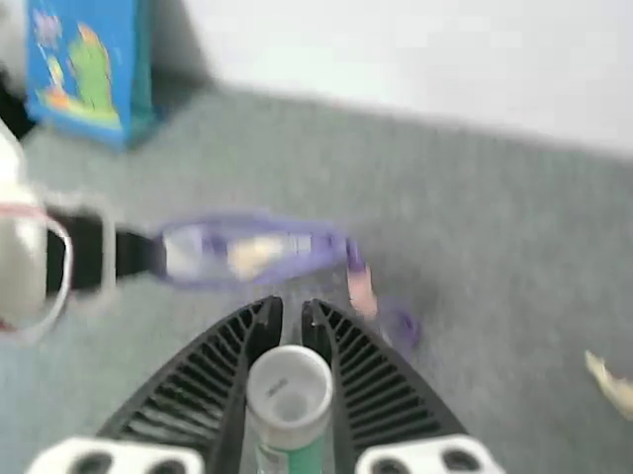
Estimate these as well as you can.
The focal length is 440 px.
Tell me the distance between the camera and the white tube at (289, 390). [centimeters] Roughly is fine. Digits only. Answer: 11
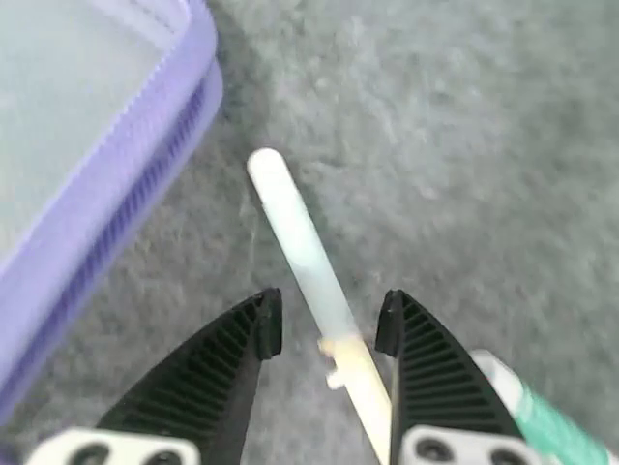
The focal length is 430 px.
Tell me the distance between the camera and the pale white pen at (295, 232). [centimeters] Roughly is fine. Digits only. Answer: 13
